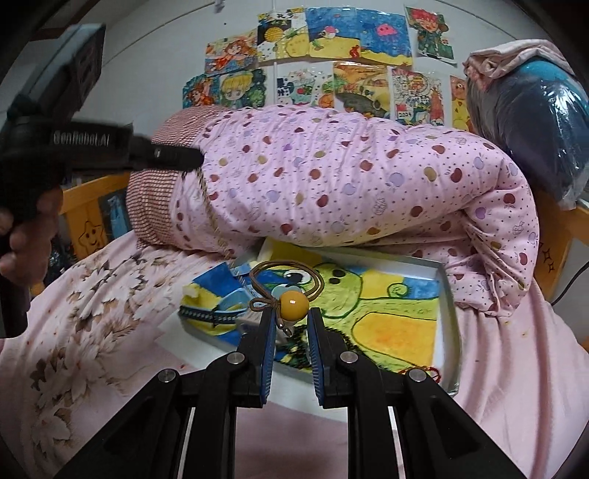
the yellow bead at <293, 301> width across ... 0.6 inches
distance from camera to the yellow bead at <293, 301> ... 4.9 inches
